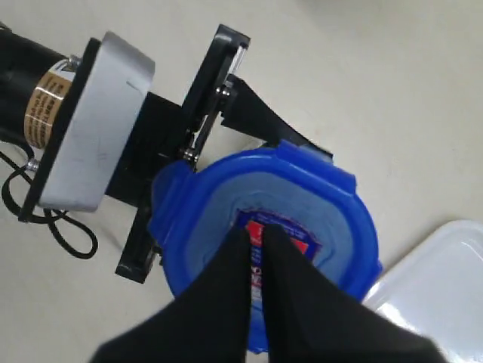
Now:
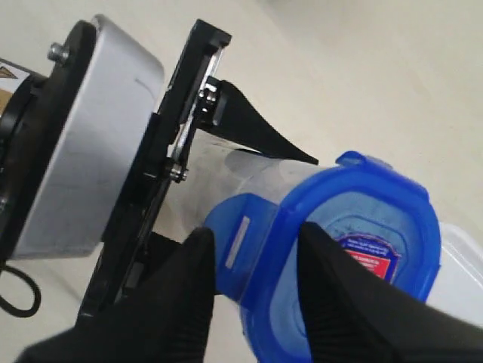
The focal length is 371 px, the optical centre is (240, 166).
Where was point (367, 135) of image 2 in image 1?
[393, 129]
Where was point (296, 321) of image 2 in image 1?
hidden
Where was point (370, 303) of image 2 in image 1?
on the gripper
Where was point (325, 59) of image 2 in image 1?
[357, 55]
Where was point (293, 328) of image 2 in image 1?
hidden
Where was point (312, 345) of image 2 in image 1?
on the gripper
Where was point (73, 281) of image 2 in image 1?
[120, 236]
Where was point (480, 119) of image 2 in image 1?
out of view
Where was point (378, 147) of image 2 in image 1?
[403, 141]
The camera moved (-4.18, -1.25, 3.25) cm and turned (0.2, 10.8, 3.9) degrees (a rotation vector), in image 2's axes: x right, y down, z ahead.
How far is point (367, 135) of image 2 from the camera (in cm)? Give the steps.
Same point in image 1: (393, 129)
Lens distortion: small
Corrected for the turn = (393, 129) rotated by (-0.2, -10.8, -3.9) degrees = (314, 125)
Parallax in x = 314 - 367 = -53 px
Pixels from centre = 314 - 240 = 74 px
Depth = (focal length * move right - pixels from centre * move ahead) / parallax = (371 * (-4.18) - 74 * 3.25) / (-53) = (-1550.78 - 240.5) / (-53) = -1791.28 / (-53) = 33.8 cm
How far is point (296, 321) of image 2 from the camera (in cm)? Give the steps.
Same point in image 1: hidden, so can't triangulate
Depth: about 12.5 cm
